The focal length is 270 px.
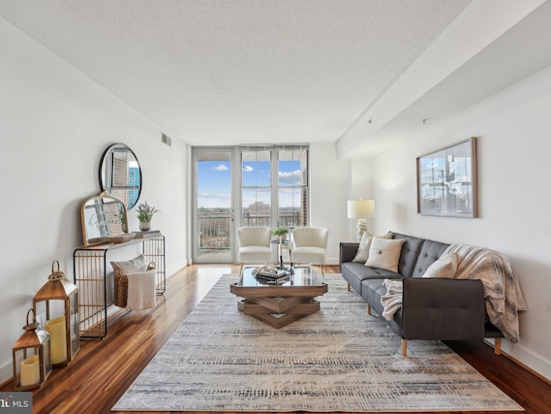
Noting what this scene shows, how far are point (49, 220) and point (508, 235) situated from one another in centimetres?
391

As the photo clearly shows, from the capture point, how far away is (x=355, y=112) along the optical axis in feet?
13.1

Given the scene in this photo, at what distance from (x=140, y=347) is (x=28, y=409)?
2.77 ft

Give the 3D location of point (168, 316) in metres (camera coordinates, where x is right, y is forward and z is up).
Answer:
(-1.24, 3.16, -1.26)

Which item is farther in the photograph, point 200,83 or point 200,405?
point 200,83

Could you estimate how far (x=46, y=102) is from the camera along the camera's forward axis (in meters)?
2.36

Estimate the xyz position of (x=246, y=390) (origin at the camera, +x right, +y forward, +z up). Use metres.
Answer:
(-0.19, 1.83, -1.22)

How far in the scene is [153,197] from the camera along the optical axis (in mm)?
4352

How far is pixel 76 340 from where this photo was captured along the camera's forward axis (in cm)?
233

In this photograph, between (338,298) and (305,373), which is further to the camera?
(338,298)

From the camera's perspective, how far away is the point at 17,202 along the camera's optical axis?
6.87 feet

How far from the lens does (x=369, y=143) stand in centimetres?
432

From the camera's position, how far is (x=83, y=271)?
280 centimetres

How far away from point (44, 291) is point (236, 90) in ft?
8.63

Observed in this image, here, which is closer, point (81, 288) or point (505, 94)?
point (505, 94)

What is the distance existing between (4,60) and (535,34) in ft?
11.4

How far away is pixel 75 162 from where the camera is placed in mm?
2688

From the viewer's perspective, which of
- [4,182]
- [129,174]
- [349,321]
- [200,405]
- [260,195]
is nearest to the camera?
[200,405]

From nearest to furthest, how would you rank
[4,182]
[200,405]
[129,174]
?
[200,405]
[4,182]
[129,174]

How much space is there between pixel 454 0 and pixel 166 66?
2378 millimetres

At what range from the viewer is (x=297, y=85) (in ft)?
10.0

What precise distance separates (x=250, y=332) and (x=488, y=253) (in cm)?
220

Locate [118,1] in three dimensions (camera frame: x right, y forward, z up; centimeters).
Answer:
(-103, 180, 135)
